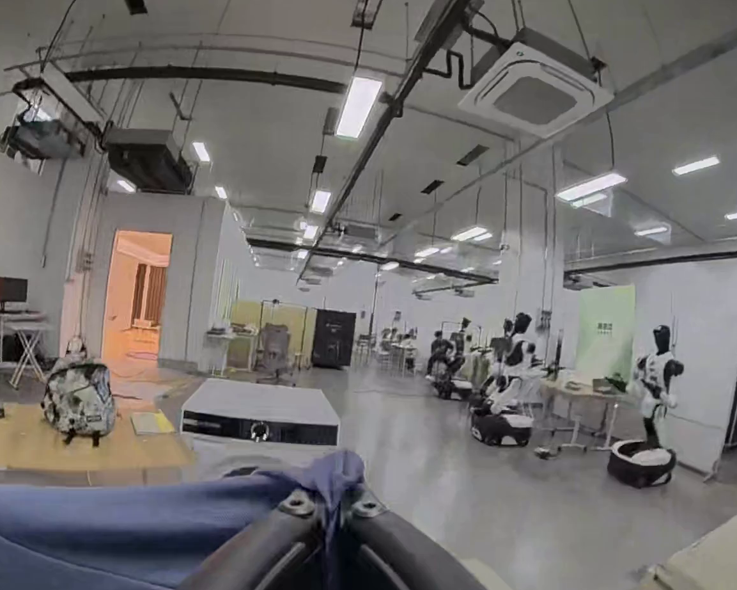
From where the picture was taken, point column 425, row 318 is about 7.93m away.
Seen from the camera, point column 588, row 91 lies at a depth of 2.40m.
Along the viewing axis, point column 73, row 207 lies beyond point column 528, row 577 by 2.99m.
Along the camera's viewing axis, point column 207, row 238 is 5.83m out.
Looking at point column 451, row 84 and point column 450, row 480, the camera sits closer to point column 450, row 480.
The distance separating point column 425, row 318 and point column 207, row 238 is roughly 4.78m.
